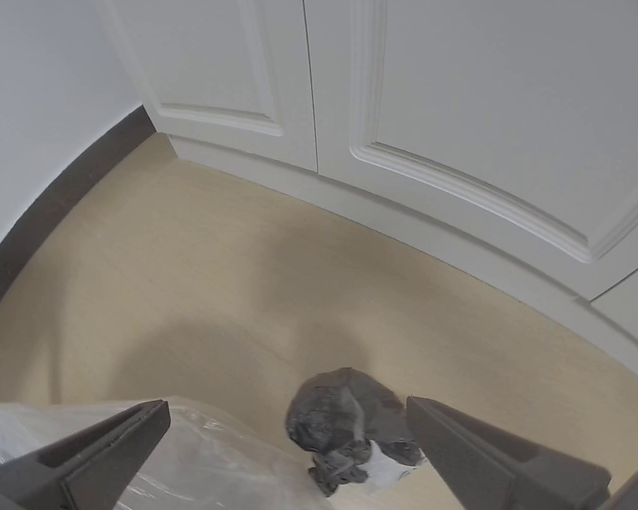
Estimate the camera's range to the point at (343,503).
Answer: 8.4 in
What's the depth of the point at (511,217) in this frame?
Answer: 9.9 in
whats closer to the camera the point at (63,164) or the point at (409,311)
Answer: the point at (409,311)
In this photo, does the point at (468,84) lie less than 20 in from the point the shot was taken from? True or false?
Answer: true
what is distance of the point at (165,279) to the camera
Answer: 14.9 in
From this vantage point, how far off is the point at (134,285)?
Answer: 14.6 in
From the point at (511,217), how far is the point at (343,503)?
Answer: 14.2 in
